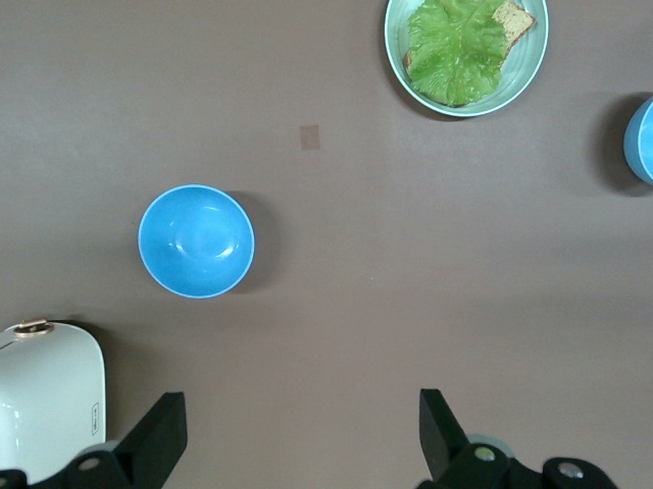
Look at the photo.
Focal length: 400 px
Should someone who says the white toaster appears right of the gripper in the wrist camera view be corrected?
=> Yes.
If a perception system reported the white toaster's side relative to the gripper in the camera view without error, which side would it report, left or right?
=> Left.
